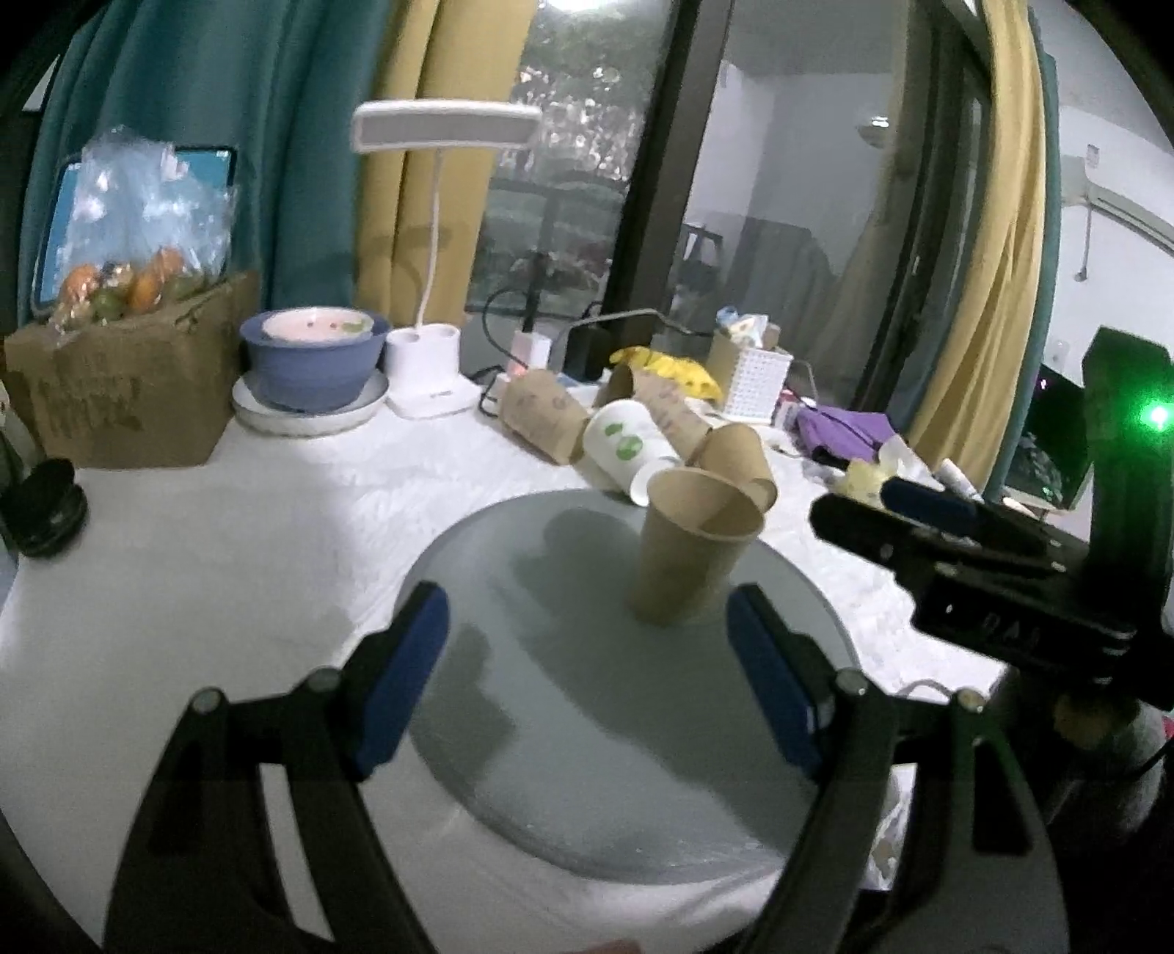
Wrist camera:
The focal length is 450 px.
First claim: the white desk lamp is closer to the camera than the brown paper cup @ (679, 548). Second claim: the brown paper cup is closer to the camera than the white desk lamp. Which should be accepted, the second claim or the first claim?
the second claim

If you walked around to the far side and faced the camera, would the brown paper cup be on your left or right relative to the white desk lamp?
left

